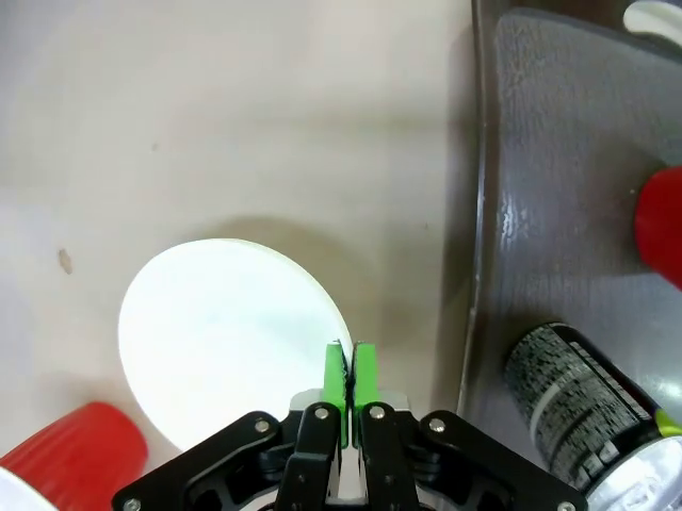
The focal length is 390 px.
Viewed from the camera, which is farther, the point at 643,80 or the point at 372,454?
the point at 643,80

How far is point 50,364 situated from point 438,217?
27.9cm

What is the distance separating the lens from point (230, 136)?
178 millimetres

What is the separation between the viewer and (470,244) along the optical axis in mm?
186

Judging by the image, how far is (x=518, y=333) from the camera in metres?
0.194

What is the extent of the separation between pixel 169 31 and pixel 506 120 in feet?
0.590

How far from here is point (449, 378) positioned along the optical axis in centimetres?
20.5

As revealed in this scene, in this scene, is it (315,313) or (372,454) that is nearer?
(372,454)

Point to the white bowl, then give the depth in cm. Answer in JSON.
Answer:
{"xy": [229, 341], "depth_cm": 18.6}

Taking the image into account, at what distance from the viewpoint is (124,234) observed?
0.192 m

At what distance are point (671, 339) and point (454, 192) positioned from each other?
7.40 inches

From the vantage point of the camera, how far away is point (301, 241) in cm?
18.9

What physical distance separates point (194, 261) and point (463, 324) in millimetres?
138

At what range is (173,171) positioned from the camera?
0.183 meters

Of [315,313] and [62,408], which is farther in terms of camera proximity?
[62,408]

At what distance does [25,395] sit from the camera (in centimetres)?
22.7

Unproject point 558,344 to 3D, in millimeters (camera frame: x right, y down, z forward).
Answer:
(100, 38, 161)

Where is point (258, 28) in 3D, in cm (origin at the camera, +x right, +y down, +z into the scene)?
(-4.4, -11.7, 16.4)
